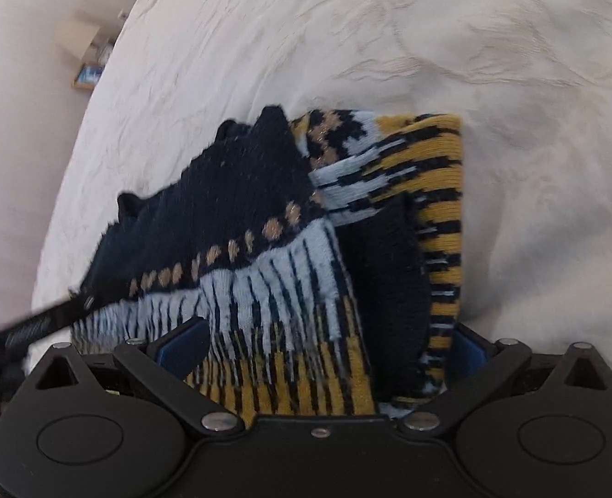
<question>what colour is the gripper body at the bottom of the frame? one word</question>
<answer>Black</answer>
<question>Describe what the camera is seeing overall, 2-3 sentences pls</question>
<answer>A folded or bunched knit garment with navy, light blue, mustard and tan patterning lies on a pale, wrinkled cloth surface that looks like a bed. Black gripper parts fill the bottom of the frame, close to the knit item. A pale wall or floor area and a small open box-like object show at the upper left.</answer>
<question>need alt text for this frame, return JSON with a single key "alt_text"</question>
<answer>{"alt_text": "A patterned knit garment lying on pale wrinkled bedding, seen from above a black gripper"}</answer>
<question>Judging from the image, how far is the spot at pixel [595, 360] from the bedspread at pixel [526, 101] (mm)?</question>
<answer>approximately 104 mm</answer>
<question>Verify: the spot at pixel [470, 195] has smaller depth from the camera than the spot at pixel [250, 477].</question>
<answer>no</answer>
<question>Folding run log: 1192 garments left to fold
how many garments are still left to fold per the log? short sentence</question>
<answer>There are 1192 garments left to fold.</answer>
